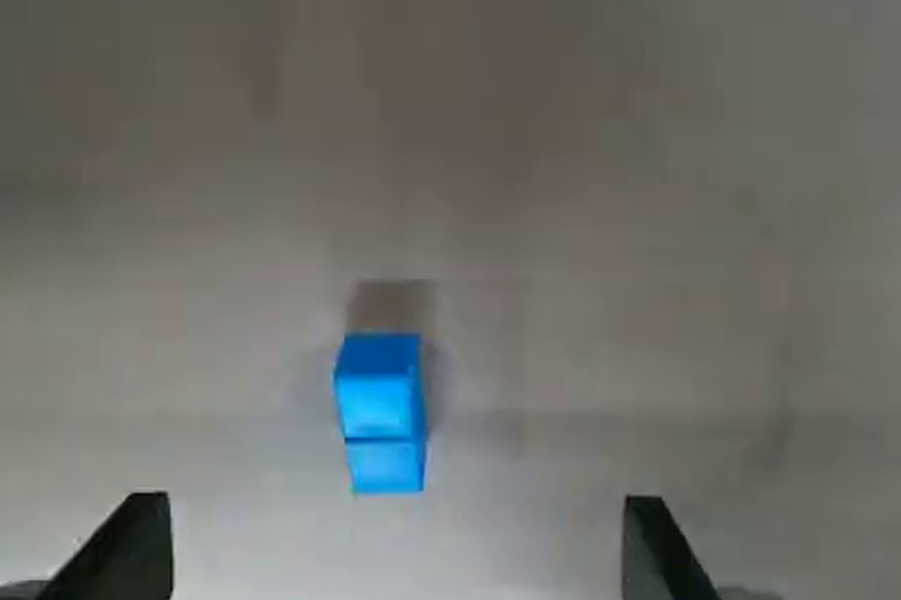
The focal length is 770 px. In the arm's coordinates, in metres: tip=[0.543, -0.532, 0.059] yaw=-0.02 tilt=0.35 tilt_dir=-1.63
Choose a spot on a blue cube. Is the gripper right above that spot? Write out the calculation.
Blue cube: at (383, 410)
Spot straight below the gripper: (412, 402)
Offset right in the image ≈ -0.008 m
Offset up in the image ≈ -0.002 m
Image right, in the arm's axes = (cos(yaw), sin(yaw)) = (cos(-0.02), sin(-0.02)) = (1.000, -0.020)
Image up, in the arm's axes = (-sin(yaw), cos(yaw)) = (0.020, 1.000)
Move = offset right × image right + offset up × image up = -0.008 × (1.000, -0.020) + (-0.002) × (0.020, 1.000) = (-0.008, -0.002) m
Goal = tip + move = (0.543, -0.532) + (-0.008, -0.002) = (0.535, -0.534) m
Length of the move = √((-0.008)² + (-0.002)²) = 0.008 m
Lined up (within 0.02 m)? 0.008 < 0.02, so yes
